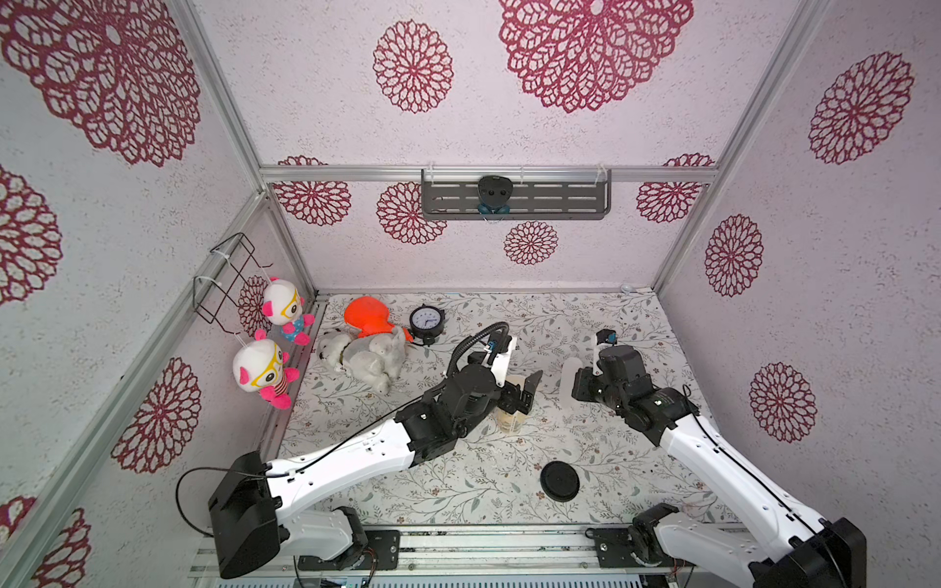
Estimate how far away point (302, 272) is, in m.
1.19
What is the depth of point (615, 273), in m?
1.25
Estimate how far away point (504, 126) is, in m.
0.88
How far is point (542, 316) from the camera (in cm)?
117.5
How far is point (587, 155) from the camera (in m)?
0.93
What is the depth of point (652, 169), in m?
0.95
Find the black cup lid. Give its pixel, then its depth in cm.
(559, 479), 83.8 cm
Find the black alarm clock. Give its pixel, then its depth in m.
(427, 322), 1.118 m
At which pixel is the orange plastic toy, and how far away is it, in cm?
(370, 314), 108.1 cm
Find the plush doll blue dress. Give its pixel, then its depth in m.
(283, 304), 0.947 m
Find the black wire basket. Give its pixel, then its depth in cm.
(219, 294), 77.0 cm
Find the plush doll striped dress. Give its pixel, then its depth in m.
(259, 365), 0.816 m
